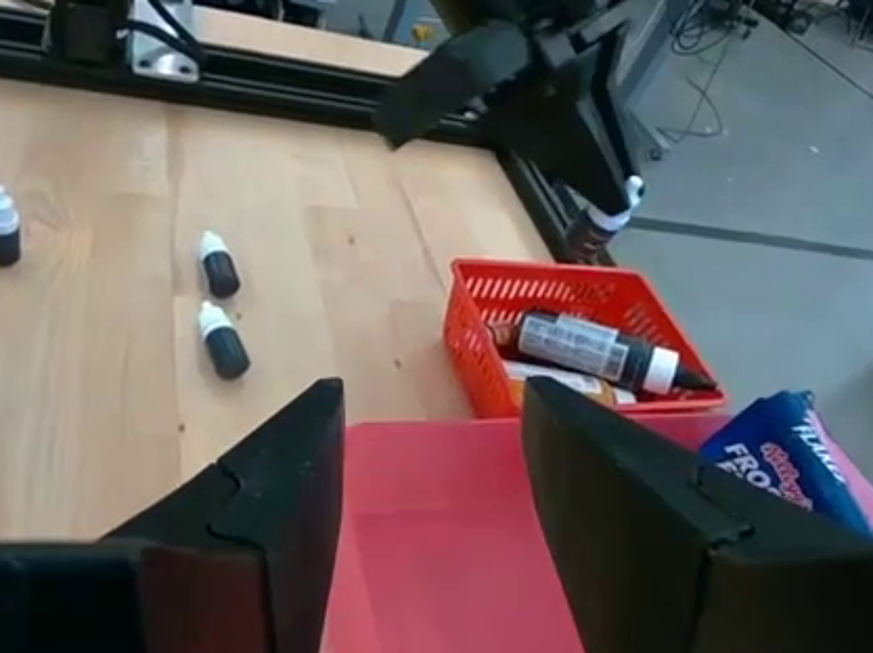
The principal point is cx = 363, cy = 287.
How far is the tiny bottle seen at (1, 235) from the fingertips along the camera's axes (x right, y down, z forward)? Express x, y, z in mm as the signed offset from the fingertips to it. (-207, -47, 254)
